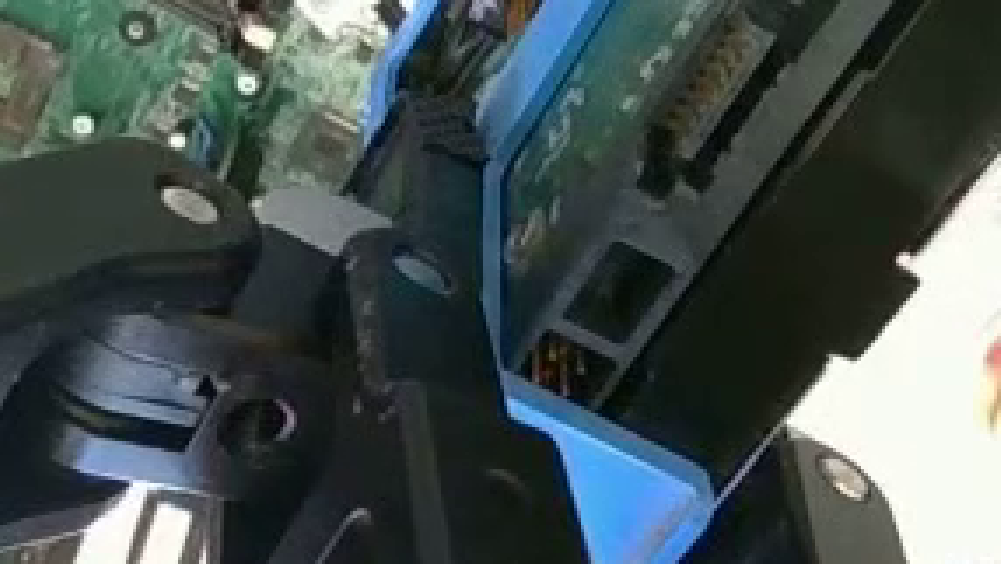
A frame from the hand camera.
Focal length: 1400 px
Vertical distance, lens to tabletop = 43.7 cm
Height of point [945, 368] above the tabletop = 0.0 cm
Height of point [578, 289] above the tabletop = 32.9 cm
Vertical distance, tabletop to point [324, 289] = 33.4 cm
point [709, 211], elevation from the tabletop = 33.0 cm
